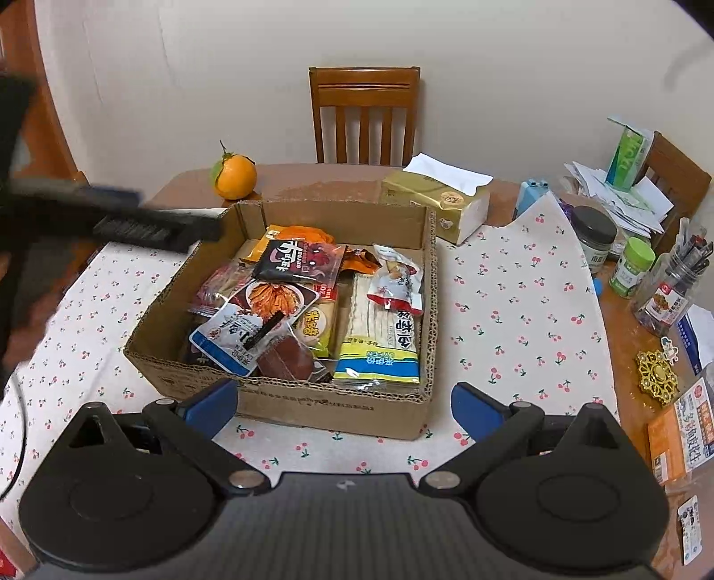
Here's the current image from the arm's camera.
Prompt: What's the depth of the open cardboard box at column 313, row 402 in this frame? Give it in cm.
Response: 22.4 centimeters

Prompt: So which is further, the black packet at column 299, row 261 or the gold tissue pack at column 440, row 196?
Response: the gold tissue pack

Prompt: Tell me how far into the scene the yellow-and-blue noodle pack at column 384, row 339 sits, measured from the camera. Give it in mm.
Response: 286 millimeters

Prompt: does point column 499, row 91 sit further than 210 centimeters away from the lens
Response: nope

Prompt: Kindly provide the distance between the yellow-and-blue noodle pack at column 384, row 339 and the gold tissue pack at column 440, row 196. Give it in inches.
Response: 8.9 inches

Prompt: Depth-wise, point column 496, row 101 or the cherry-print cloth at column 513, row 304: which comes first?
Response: the cherry-print cloth at column 513, row 304

